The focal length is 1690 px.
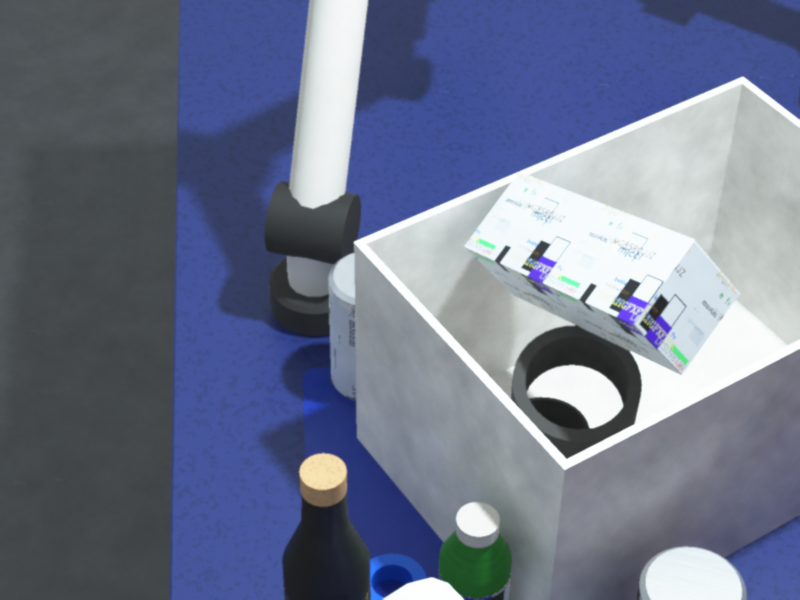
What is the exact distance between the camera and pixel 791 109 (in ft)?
5.695

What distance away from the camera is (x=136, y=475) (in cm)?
233.8

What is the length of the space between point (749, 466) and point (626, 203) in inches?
10.58

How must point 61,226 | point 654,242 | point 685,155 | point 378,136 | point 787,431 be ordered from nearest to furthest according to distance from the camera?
point 654,242 < point 787,431 < point 685,155 < point 378,136 < point 61,226

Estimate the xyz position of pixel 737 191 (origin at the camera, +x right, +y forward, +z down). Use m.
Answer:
(0.292, 1.465, -0.094)

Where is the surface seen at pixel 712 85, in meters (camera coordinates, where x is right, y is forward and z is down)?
(0.325, 1.764, -0.223)

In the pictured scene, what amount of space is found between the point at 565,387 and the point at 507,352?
5.8 centimetres

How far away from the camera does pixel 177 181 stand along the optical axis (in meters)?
1.648

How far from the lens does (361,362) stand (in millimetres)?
1338

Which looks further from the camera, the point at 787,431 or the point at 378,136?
the point at 378,136

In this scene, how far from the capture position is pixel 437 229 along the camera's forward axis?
129.4cm

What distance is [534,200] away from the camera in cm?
126.8

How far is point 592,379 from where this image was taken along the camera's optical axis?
145.7cm

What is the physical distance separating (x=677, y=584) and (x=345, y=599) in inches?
9.11

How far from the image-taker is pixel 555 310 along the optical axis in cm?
127.4

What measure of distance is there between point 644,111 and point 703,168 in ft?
0.974

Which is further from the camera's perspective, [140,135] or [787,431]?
[140,135]
